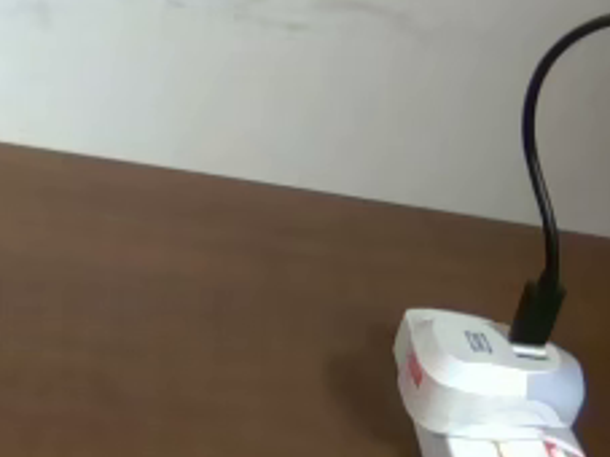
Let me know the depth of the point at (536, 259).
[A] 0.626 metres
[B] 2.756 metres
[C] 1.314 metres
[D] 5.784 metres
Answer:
A
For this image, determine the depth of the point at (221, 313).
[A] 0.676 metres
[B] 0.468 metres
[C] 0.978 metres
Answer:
B
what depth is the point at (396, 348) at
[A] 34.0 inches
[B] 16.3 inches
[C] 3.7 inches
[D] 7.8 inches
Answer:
B
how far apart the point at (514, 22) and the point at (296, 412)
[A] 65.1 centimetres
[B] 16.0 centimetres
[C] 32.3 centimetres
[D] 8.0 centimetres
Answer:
C
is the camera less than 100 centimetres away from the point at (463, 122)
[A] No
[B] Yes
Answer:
B
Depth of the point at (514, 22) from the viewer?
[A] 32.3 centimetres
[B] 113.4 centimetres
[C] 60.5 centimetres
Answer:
C
